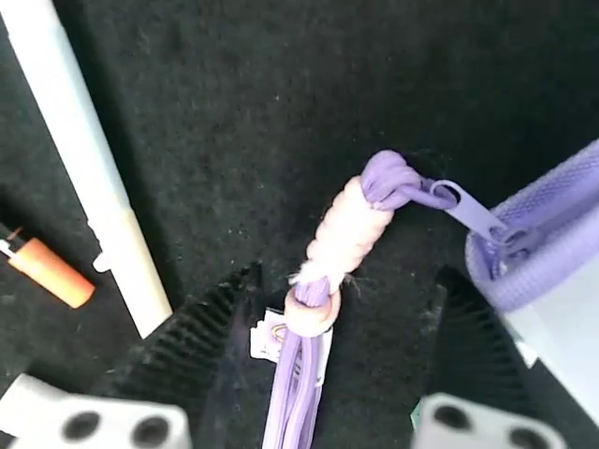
<question>Find out if the surface at [398, 155] is farther than 0.07 m from the camera
Answer yes or no.</question>
<answer>yes</answer>
<question>Find out if the surface at [503, 424] is farther than 0.15 m from the camera
Answer yes or no.</question>
<answer>no</answer>
<question>Find out if the surface at [349, 68] is farther than 0.064 m from the camera
Answer yes or no.</question>
<answer>yes</answer>
<question>Find out if the surface at [335, 267] is farther than 0.3 m from the camera
Answer yes or no.</question>
<answer>no</answer>
<question>Find out if the surface at [290, 215] is farther than 0.2 m from the camera
Answer yes or no.</question>
<answer>no</answer>
<question>Find out if the surface at [430, 401] is farther than 0.04 m from the camera
Answer yes or no.</question>
<answer>yes</answer>
